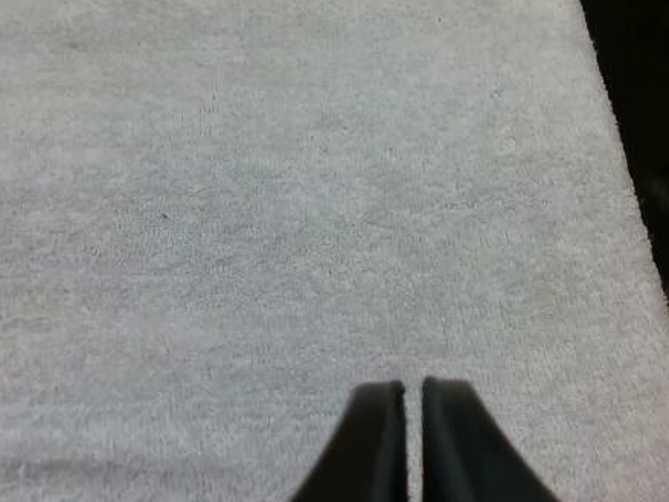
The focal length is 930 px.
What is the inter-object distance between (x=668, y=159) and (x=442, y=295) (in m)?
0.641

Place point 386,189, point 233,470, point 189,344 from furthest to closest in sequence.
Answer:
1. point 386,189
2. point 189,344
3. point 233,470

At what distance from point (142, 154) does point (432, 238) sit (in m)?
0.149

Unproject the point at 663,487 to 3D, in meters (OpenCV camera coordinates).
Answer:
(0.117, 0.084, 0.328)

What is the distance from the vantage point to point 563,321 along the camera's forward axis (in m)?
0.380

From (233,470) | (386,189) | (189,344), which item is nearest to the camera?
(233,470)

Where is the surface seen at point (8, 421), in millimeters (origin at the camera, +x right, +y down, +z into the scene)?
(-122, 64, 357)

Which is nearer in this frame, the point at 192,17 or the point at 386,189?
the point at 386,189

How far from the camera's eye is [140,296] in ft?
1.300

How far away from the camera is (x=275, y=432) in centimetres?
35.0

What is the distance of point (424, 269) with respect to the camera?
0.401 metres

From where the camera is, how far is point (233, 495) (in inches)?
13.13

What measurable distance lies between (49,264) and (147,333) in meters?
0.061

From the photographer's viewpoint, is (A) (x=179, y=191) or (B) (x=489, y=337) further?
(A) (x=179, y=191)

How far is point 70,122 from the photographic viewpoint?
47.3 cm

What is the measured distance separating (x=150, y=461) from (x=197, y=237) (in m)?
0.111

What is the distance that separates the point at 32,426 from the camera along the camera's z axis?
1.166 feet

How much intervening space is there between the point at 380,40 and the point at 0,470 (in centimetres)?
29.8

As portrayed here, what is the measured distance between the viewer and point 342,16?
20.86 inches

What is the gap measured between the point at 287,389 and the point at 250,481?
40 millimetres

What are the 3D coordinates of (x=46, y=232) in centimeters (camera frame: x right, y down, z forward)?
(-12.9, -0.8, 42.2)

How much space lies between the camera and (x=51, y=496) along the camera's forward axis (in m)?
0.335

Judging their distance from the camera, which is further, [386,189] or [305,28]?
[305,28]
